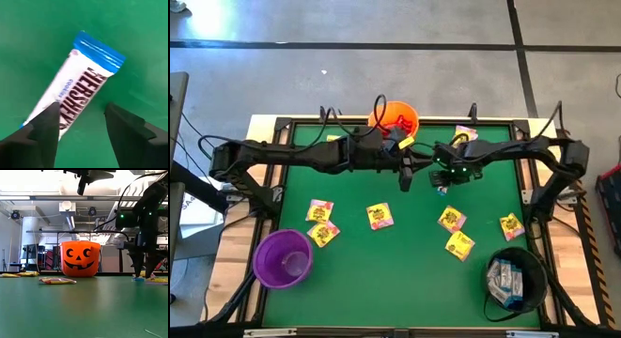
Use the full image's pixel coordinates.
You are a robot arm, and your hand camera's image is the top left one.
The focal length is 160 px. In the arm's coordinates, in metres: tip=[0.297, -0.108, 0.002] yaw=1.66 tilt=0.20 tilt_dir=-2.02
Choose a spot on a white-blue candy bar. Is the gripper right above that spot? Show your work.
White-blue candy bar: pixel (74, 88)
Going straight down, the gripper lands at: (84, 108)
Gap right in the image: about -0.005 m
Gap up in the image: about 0.018 m
Image right, in the arm's axes = (cos(yaw), sin(yaw)) = (cos(1.66), sin(1.66)) = (-0.089, 0.996)
Image up, in the arm's axes = (-sin(yaw), cos(yaw)) = (-0.996, -0.089)
Move = gap right * image right + gap up * image up = -0.005 * (-0.089, 0.996) + 0.018 * (-0.996, -0.089) = (-0.017, -0.007) m
Goal = tip + move = (0.297, -0.108) + (-0.017, -0.007) = (0.280, -0.115) m
Distance to move = sqrt((-0.017)^2 + (-0.007)^2) = 0.018 m
Lined up (within 0.02 m)? 0.018 < 0.02, so yes
